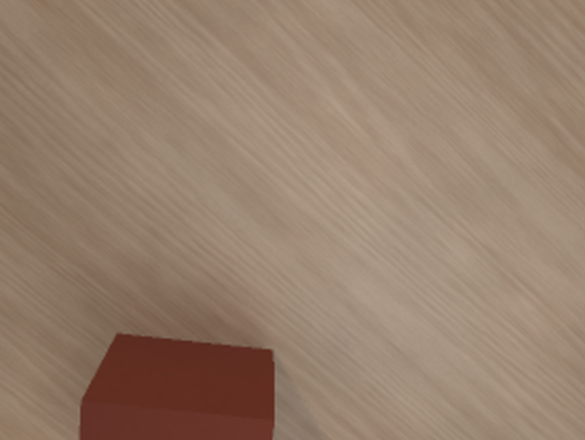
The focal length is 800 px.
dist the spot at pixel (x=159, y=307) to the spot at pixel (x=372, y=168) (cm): 7.2
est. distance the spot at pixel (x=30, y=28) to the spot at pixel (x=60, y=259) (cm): 6.2
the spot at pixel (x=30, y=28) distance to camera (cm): 21.1
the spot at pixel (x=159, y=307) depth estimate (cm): 22.8
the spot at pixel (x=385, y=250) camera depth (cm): 22.6
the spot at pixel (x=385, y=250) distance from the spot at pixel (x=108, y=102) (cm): 8.6
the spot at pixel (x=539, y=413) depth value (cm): 23.8
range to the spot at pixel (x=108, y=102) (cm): 21.6
